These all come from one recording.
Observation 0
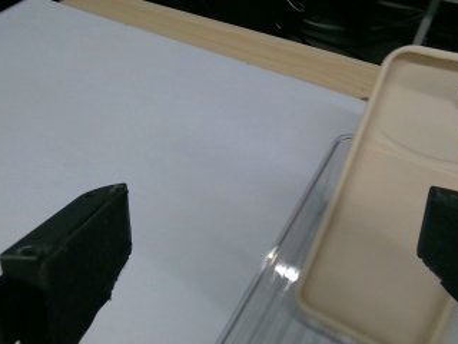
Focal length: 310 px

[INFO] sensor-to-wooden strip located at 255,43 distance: 360 mm
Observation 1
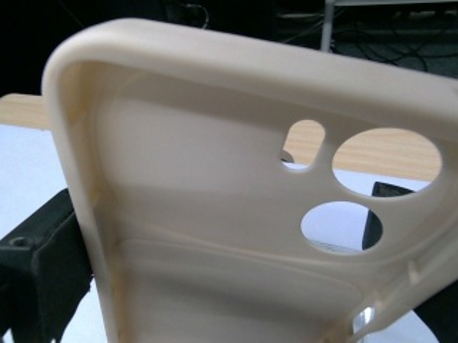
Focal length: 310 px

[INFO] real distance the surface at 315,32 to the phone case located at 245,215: 1783 mm
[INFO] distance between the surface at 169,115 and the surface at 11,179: 428 mm
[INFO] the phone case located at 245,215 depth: 75 mm
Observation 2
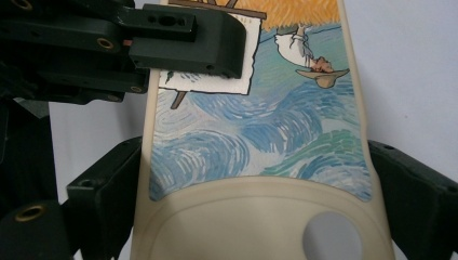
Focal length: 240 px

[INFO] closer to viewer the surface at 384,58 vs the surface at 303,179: the surface at 303,179
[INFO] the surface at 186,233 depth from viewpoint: 65 mm
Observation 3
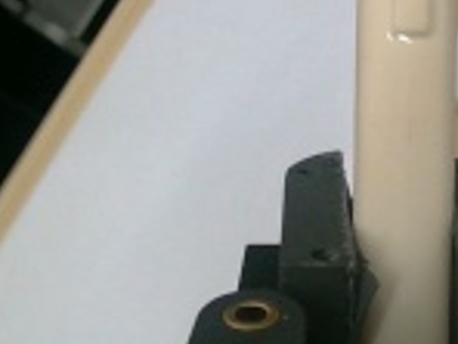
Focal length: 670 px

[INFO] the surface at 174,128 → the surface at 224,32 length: 54 mm
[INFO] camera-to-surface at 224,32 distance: 336 mm
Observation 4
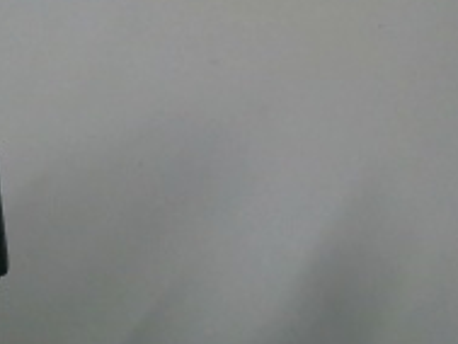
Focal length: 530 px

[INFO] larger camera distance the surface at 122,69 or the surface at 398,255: the surface at 122,69
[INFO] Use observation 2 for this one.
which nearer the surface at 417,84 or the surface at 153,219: the surface at 153,219
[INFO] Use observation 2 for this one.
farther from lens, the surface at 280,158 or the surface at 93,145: the surface at 93,145
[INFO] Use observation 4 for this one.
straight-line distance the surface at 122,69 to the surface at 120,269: 76 mm
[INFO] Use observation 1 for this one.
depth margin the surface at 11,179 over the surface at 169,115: 326 mm
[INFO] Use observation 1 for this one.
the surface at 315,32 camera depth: 1641 mm
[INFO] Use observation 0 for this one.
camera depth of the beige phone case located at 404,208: 182 mm
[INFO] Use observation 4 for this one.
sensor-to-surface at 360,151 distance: 181 mm
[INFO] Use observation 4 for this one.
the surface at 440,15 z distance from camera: 225 mm
